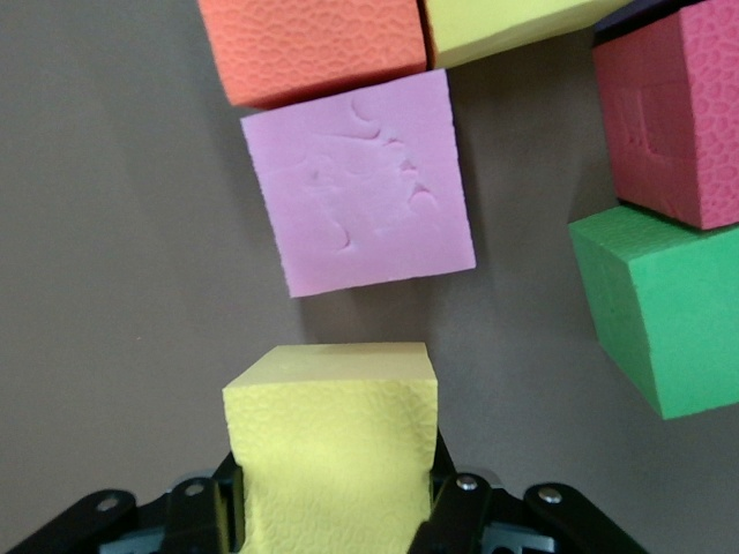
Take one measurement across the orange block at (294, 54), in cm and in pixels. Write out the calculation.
Real size ≈ 6.1 cm
Edge pixels: (214, 54), (425, 54)
Size in pixels = 425 - 214 = 211 px
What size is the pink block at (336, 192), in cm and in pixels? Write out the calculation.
Real size ≈ 6.1 cm
Edge pixels: (267, 206), (457, 168)
Size in pixels = √((457 - 267)² + (206 - 168)²) = 194 px
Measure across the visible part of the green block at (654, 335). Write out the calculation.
Real size ≈ 6.7 cm
Edge pixels: (654, 216), (654, 406)
Size in pixels = 406 - 216 = 190 px
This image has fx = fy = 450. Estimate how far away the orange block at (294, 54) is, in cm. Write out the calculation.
Distance = focal length · real size / size in pixels = 450 · 6.1 / 211 = 13.0 cm
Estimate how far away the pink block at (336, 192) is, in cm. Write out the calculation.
Distance = focal length · real size / size in pixels = 450 · 6.1 / 194 = 14.1 cm
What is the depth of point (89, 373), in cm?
24.7
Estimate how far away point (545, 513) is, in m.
0.100
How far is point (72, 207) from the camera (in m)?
0.214
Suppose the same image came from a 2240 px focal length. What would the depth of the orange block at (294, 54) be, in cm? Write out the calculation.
Distance = focal length · real size / size in pixels = 2240 · 6.1 / 211 = 64.8 cm
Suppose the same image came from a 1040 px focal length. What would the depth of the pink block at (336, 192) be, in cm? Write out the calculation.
Distance = focal length · real size / size in pixels = 1040 · 6.1 / 194 = 32.7 cm
